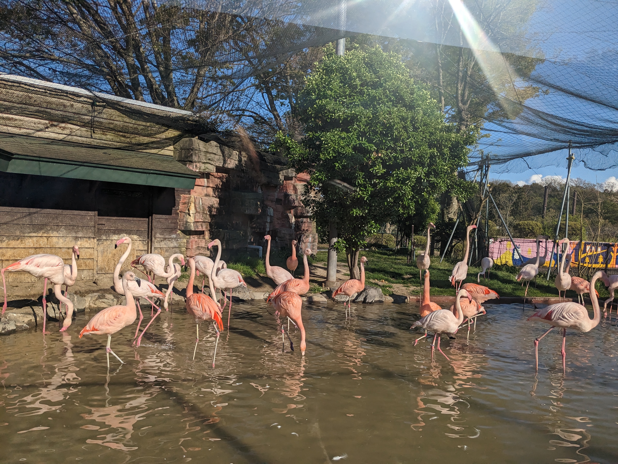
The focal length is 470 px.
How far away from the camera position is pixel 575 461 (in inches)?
146

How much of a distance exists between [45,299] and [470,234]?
15304 millimetres

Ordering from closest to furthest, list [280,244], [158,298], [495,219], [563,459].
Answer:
[563,459] → [158,298] → [280,244] → [495,219]

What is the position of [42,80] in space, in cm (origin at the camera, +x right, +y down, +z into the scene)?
(-481, -273, 857)

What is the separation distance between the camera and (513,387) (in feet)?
17.8

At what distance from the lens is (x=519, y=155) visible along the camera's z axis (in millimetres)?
12508

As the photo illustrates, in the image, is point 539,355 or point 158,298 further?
point 158,298

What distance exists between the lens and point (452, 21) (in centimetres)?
592

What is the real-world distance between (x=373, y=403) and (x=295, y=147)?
294 inches

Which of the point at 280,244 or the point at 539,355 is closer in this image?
the point at 539,355

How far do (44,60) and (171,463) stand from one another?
21.6 feet

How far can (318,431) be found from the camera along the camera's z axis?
4148 mm

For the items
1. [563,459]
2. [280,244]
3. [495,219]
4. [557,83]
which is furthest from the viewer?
[495,219]

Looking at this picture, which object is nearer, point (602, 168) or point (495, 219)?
point (602, 168)

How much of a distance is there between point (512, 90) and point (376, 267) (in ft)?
31.0

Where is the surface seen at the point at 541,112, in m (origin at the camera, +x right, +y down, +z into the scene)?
(3.86, -1.99, 7.89)

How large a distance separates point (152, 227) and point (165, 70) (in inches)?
212

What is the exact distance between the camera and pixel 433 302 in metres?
8.97

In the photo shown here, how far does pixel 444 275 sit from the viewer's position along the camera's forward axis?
1549 cm

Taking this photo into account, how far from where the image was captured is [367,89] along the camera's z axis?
1083 centimetres

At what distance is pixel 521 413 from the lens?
465 centimetres

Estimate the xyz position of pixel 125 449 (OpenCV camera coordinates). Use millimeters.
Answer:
(-1440, 1706, 3725)

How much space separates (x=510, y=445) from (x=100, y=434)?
3426mm
